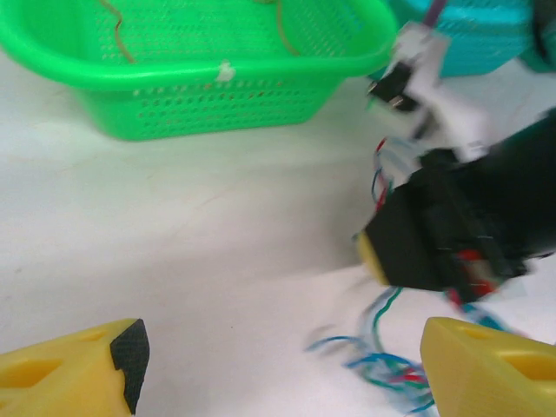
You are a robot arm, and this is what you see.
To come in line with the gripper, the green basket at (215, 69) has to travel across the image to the right.
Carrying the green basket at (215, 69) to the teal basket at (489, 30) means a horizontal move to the right in the frame.
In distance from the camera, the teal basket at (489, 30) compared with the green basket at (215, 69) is farther.
